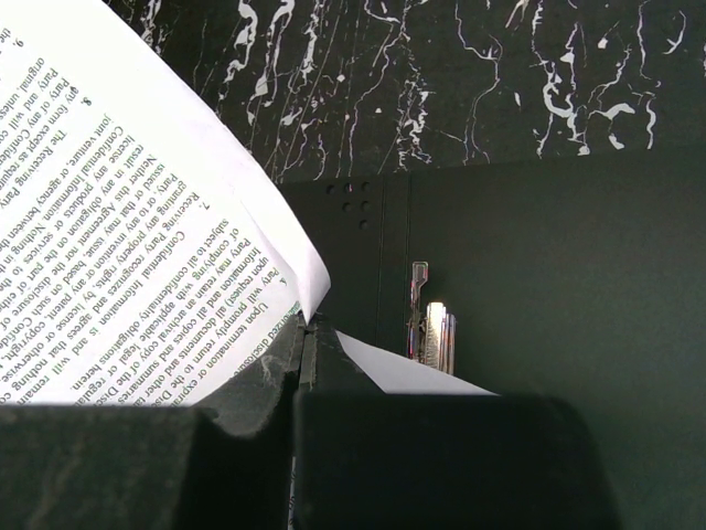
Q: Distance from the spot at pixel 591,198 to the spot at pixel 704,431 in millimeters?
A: Around 142 millimetres, point to point.
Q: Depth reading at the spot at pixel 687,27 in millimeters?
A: That's 297 millimetres.
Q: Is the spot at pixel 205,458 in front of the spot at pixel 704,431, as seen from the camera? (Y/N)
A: Y
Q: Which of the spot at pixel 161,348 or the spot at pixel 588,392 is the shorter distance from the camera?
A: The closer one is the spot at pixel 161,348.
